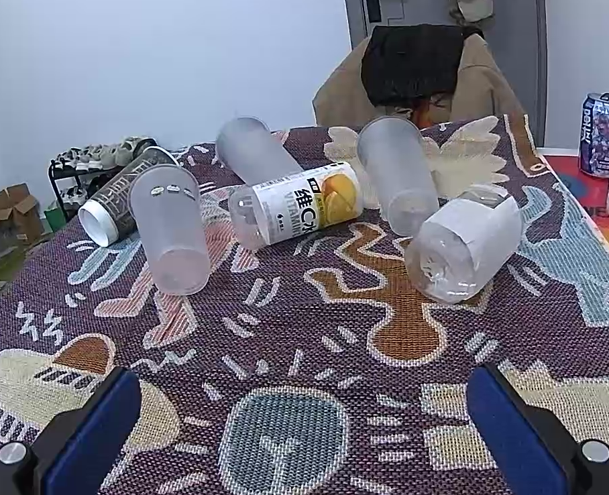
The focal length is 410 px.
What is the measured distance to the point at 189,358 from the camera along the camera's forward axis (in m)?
0.303

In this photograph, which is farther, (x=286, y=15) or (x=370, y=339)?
(x=286, y=15)

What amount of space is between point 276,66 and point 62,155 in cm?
125.2

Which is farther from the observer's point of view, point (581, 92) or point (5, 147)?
point (5, 147)

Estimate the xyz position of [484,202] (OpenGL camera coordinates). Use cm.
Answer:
(14.9, 3.7, -31.6)

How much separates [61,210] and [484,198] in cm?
233.3

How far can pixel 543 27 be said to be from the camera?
1415 mm

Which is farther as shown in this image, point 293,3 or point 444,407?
point 293,3

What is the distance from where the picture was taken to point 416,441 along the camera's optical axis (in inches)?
8.57

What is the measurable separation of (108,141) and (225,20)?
924mm

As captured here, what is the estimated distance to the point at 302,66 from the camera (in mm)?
1719

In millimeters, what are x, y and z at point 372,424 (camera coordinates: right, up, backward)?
(42, -109, -235)

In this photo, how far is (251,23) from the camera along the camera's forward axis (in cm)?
163.2

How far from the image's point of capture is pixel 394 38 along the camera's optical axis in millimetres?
1002

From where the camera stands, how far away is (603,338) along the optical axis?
24.5cm

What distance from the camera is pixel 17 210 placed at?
2.197 meters

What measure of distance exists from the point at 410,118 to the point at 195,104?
3.980ft

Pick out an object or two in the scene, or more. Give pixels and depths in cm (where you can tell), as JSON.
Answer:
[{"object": "patterned cloth", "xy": [302, 359], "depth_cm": 29.0}, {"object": "labelled vitamin bottle", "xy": [299, 205], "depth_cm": 39.9}, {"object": "frosted clear cup", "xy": [170, 229]}, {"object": "draped chair", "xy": [420, 78], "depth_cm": 96.1}, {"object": "white-sleeved clear bottle", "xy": [463, 242]}, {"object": "drink can", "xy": [601, 135], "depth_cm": 43.4}]
